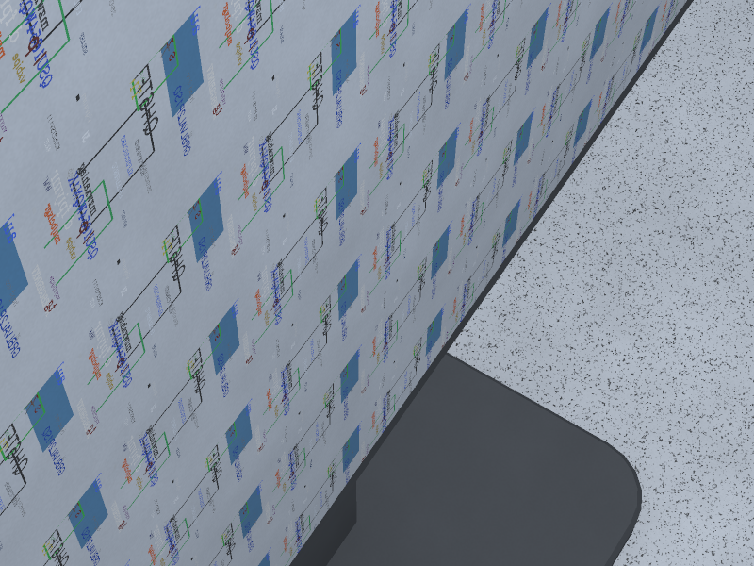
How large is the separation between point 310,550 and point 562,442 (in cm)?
11.9

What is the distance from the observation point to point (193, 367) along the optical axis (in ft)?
1.217

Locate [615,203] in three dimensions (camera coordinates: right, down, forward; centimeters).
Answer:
(10.4, -3.5, 72.6)

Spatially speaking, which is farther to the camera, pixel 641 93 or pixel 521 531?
pixel 641 93

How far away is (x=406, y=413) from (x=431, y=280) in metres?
0.154

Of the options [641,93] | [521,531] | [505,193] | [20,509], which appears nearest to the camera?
[20,509]

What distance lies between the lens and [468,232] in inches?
20.87

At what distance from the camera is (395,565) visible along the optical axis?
63.1cm

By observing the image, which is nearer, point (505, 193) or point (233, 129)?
point (233, 129)

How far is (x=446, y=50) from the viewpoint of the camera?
419mm

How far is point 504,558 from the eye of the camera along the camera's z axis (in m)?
0.632

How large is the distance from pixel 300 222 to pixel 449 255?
0.142 metres

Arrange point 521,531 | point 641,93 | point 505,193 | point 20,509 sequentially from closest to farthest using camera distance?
1. point 20,509
2. point 505,193
3. point 521,531
4. point 641,93

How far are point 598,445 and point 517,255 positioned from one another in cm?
9.8

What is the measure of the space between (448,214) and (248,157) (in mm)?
165

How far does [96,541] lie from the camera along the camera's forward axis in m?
0.371

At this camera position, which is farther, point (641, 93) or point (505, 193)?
point (641, 93)

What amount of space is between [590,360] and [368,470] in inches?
4.18

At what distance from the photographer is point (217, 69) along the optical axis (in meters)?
0.306

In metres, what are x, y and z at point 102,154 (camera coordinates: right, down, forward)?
(-0.047, -0.022, 0.282)

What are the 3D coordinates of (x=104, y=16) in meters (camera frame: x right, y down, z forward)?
(-0.043, -0.042, 0.260)

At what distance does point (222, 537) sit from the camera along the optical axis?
455 mm

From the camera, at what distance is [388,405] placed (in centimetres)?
54.9
